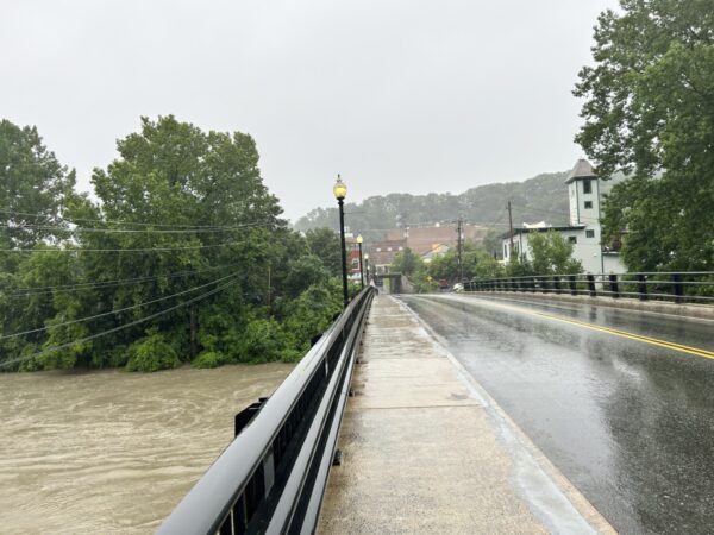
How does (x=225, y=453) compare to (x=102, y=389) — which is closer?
(x=225, y=453)

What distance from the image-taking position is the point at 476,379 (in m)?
8.13

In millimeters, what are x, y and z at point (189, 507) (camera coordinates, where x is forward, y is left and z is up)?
(1306, 430, -617)

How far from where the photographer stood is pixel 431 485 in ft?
13.4

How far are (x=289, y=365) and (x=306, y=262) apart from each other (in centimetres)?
1922

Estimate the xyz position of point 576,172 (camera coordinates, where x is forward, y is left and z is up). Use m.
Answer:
(70.38, -30.43, 13.11)

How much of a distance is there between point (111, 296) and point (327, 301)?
2170 centimetres

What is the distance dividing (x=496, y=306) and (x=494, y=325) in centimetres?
923

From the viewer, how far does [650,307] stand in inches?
715

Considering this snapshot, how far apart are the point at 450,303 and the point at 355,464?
85.4ft

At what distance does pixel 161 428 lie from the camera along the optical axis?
93.6 feet

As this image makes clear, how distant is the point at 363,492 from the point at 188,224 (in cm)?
4394

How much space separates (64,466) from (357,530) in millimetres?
24530

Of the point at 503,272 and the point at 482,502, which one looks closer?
the point at 482,502

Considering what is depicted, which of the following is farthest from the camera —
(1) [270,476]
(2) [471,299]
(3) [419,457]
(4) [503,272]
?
(4) [503,272]

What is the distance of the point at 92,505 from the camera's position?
57.7 ft

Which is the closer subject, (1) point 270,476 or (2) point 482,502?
(1) point 270,476

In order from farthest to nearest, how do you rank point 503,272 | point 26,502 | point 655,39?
point 503,272 > point 655,39 > point 26,502

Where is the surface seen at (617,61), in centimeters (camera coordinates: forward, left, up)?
(2841, -1455, 1155)

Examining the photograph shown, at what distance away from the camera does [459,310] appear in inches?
920

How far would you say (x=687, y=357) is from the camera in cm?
905

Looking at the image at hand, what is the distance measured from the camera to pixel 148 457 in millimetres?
23422

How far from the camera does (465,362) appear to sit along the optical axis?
975cm
